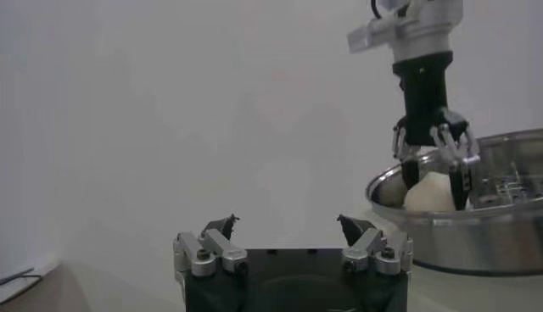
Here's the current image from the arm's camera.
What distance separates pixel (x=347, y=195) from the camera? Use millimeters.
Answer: I'd say 686 mm.
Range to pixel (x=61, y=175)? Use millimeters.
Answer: About 618 mm.
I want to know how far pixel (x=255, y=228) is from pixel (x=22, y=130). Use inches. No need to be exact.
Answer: 22 in or so.
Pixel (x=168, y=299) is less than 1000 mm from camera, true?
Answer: Yes
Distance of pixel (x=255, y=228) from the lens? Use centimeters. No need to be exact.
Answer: Close to 68 cm.
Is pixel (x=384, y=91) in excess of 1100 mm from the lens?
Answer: No
